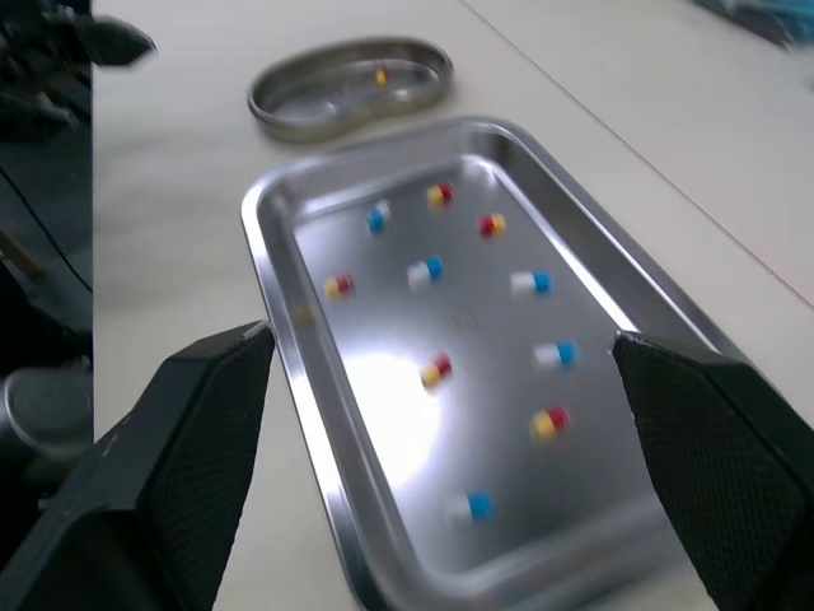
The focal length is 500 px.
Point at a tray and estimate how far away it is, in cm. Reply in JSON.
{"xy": [572, 527], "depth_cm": 21.8}
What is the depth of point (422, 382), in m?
0.27
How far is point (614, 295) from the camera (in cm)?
28.9
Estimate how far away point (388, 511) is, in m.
0.23
